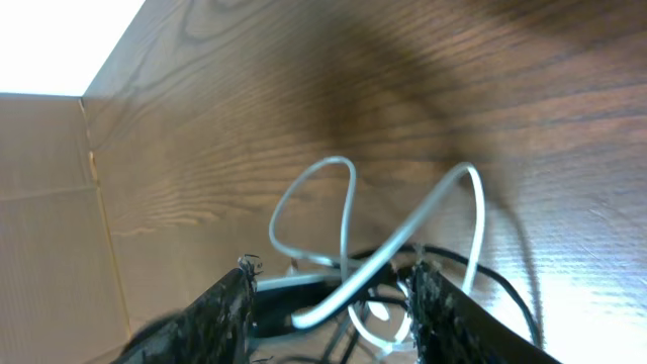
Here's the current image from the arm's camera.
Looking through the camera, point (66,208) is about 730 mm away.
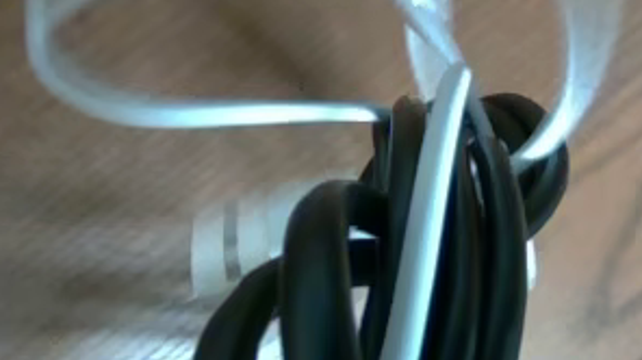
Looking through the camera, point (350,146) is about 250 mm away.
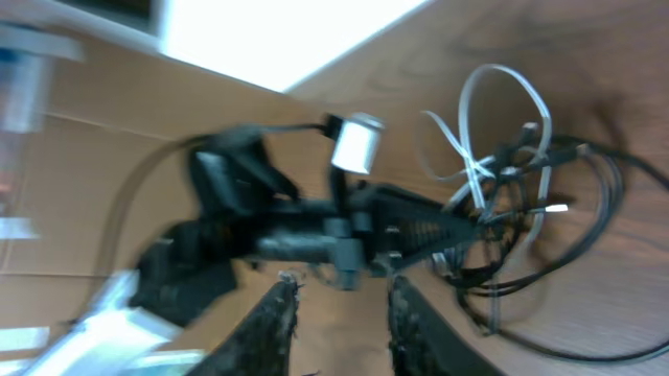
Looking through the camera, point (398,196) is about 285 mm away.
